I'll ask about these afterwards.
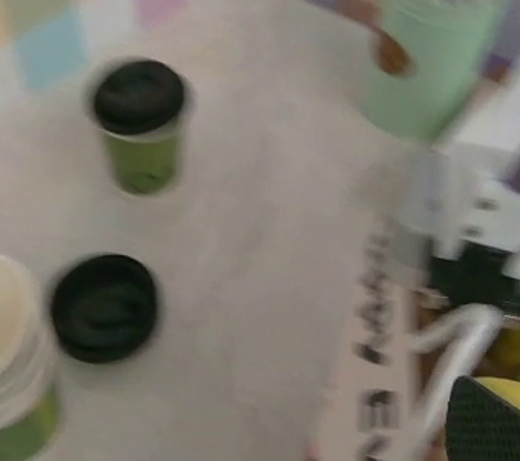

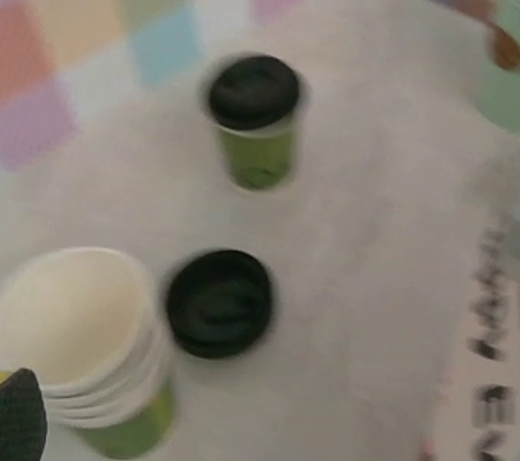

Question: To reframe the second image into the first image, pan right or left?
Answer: right

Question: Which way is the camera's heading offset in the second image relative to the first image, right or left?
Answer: left

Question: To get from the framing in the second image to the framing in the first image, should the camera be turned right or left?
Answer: right

